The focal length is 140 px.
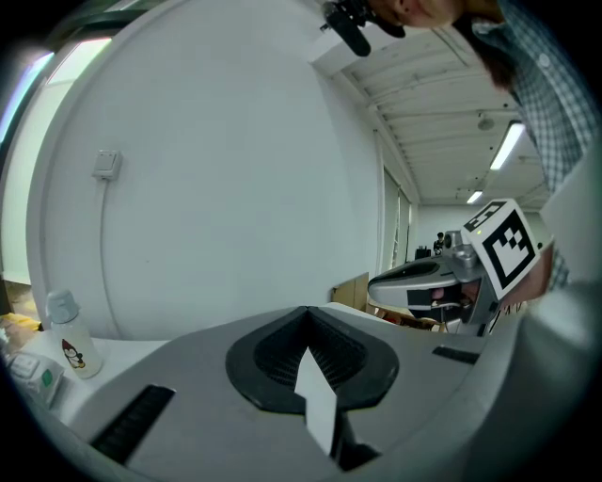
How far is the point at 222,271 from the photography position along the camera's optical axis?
1.490ft

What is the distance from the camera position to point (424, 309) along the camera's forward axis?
114 millimetres

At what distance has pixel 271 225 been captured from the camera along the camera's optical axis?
57.6cm

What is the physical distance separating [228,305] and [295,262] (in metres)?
0.351

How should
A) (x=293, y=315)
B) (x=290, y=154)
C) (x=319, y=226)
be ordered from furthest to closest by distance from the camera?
(x=319, y=226)
(x=290, y=154)
(x=293, y=315)

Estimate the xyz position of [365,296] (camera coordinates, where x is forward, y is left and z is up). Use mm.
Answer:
(1224, -579, -530)

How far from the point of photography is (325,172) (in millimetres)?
782

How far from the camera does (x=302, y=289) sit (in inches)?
28.25

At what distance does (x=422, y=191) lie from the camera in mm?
3299

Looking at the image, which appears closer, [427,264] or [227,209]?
[427,264]

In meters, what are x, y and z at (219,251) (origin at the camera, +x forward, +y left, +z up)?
(0.445, 0.290, -0.041)

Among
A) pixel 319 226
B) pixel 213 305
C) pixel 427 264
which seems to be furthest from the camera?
pixel 319 226

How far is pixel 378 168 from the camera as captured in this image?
4.492ft

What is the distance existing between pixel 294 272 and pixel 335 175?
2.104ft

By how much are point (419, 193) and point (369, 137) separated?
3619mm

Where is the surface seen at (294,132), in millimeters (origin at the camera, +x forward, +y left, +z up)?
(612, 46, 543)

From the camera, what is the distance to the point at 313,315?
3.75 inches

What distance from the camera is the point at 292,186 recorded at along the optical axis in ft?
2.073

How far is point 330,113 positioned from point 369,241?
1095 millimetres

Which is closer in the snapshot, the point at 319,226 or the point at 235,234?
the point at 235,234

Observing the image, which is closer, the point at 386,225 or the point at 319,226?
the point at 319,226

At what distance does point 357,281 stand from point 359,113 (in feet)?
5.346

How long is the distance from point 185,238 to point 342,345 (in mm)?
502
